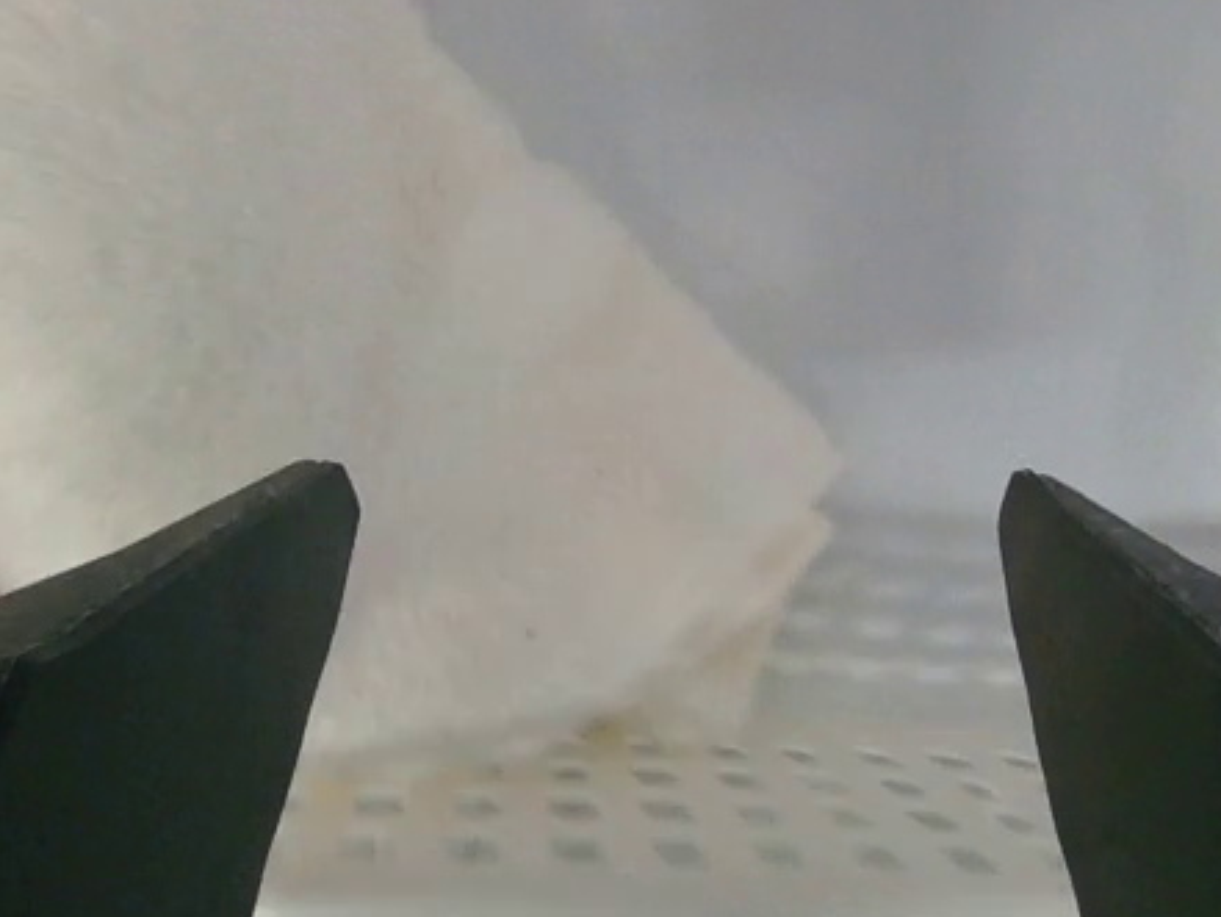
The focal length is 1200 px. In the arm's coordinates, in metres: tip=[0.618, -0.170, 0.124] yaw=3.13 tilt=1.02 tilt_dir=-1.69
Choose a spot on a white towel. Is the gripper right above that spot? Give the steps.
White towel: at (125, 220)
Spot straight below the gripper: (632, 496)
Gap right in the picture ≈ -0.066 m
Gap up in the picture ≈ 0.031 m
Picture right, in the arm's axes = (cos(yaw), sin(yaw)) = (cos(3.13), sin(3.13)) = (-1.000, 0.012)
Picture up, in the arm's axes = (-sin(yaw), cos(yaw)) = (-0.012, -1.000)
Move = gap right × picture right + gap up × picture up = -0.066 × (-1.000, 0.012) + 0.031 × (-0.012, -1.000) = (0.066, -0.032) m
New position = tip + move = (0.618, -0.170) + (0.066, -0.032) = (0.684, -0.202) m
Distance to move = √(0.066² + (-0.032)²) = 0.073 m
Lined up (within 0.02 m)? 0.073 ≥ 0.02, so no
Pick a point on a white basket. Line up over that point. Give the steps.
White basket: at (1031, 1)
Spot straight below the gripper: (632, 496)
Gap right in the picture ≈ 0.088 m
Gap up in the picture ≈ 0.107 m
Picture right, in the arm's axes = (cos(yaw), sin(yaw)) = (cos(3.13), sin(3.13)) = (-1.000, 0.012)
Picture up, in the arm's axes = (-sin(yaw), cos(yaw)) = (-0.012, -1.000)
Move = gap right × picture right + gap up × picture up = 0.088 × (-1.000, 0.012) + 0.107 × (-0.012, -1.000) = (-0.089, -0.106) m
New position = tip + move = (0.618, -0.170) + (-0.089, -0.106) = (0.529, -0.276) m
Distance to move = √((-0.089)² + (-0.106)²) = 0.138 m
Lined up already (within 0.02 m)? 0.138 ≥ 0.02, so no
